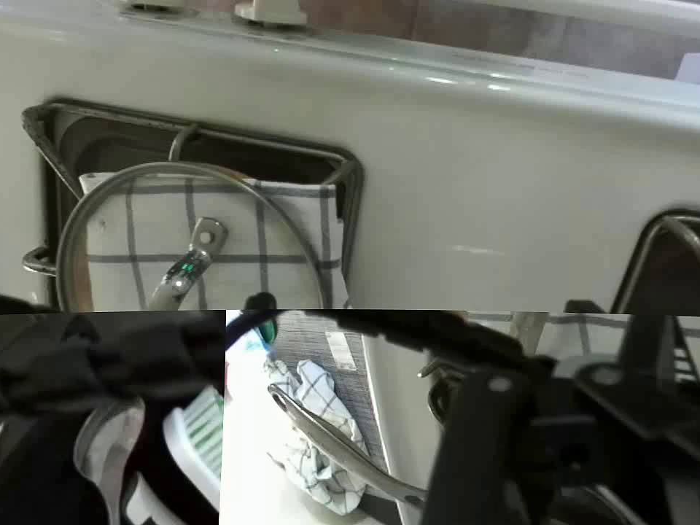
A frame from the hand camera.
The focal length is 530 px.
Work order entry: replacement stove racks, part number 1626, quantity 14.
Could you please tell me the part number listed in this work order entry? Part number 1626
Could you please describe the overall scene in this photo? The photo looks like a composite of several camera views of a kitchen-like area. The largest view shows a pale, glossy surface with metal racks over dark recesses, and a round glass lid with a metal handle over a checked cloth. The lower views show dark mechanical parts, a crumpled checked cloth and some shiny metal items.
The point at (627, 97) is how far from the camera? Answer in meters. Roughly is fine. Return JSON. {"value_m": 0.31}
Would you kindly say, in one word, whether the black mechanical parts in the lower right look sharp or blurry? Blurry
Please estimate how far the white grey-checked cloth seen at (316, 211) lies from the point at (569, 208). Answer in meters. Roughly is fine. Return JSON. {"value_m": 0.15}
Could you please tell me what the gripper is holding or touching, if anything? It isn't clear from the photo whether the gripper is holding or touching anything.
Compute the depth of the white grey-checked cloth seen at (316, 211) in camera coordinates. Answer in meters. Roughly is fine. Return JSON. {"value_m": 0.34}
